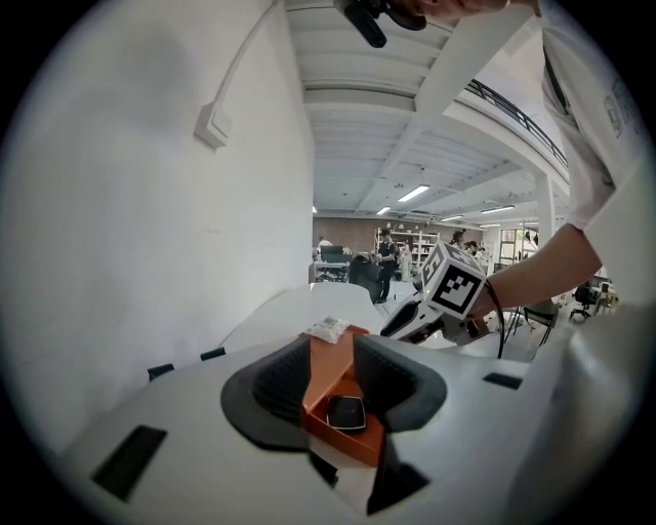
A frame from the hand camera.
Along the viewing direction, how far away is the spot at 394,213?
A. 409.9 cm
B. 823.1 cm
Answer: A
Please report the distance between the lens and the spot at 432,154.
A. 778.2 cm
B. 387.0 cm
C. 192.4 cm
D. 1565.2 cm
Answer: C
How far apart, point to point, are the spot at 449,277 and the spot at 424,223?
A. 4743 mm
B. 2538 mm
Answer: A
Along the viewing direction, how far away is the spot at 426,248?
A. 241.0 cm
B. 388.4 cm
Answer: B
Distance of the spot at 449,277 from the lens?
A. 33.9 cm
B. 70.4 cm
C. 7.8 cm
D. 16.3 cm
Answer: D
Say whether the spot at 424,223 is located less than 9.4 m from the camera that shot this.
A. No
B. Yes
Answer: B
